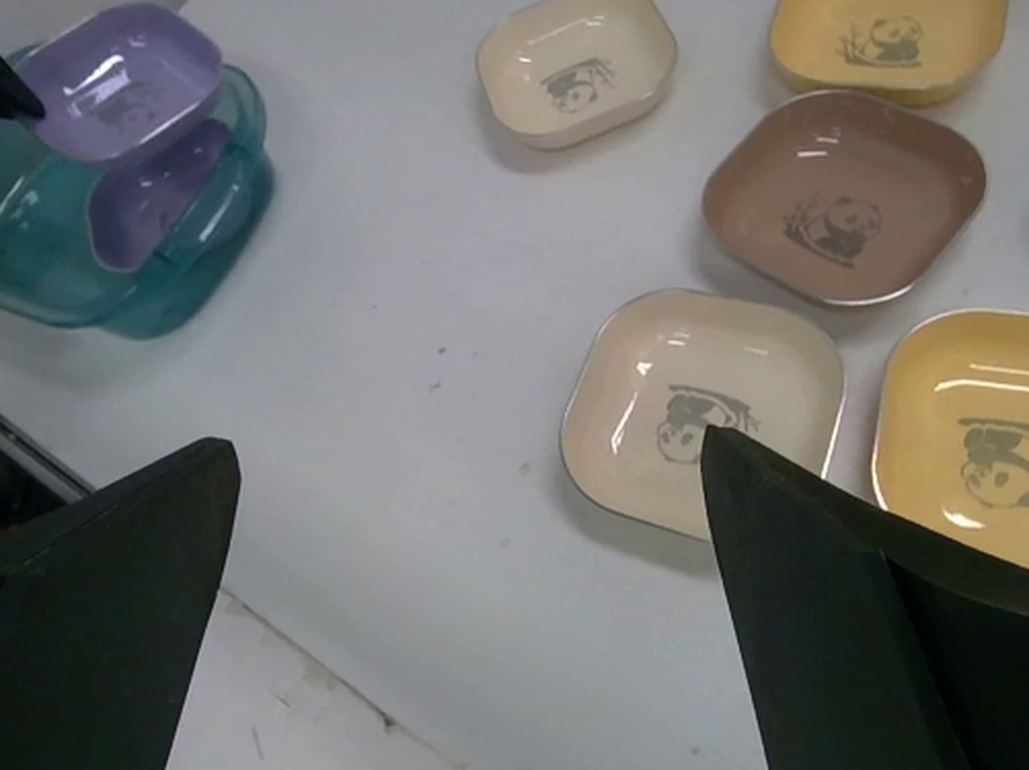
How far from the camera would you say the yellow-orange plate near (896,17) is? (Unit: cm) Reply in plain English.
Seen from the camera, the yellow-orange plate near (896,17) lies at a depth of 56.8 centimetres.
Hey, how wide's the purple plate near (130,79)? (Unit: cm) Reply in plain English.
The physical width of the purple plate near (130,79) comes out to 14.6 centimetres.
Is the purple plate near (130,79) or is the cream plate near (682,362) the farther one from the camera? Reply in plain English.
Of the purple plate near (130,79) and the cream plate near (682,362), the one farther from the camera is the purple plate.
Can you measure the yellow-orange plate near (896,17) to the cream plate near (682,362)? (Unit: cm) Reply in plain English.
Between the yellow-orange plate near (896,17) and the cream plate near (682,362), the distance is 30.4 centimetres.
